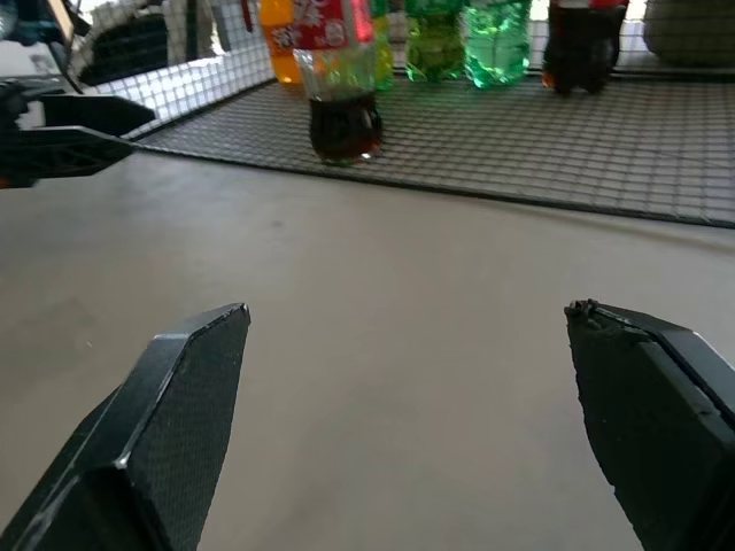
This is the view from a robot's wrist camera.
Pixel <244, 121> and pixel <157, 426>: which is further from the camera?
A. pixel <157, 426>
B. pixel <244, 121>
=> B
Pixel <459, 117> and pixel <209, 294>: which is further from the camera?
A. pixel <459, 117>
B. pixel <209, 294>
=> A
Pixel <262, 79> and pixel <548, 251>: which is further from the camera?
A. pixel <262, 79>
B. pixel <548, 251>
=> A
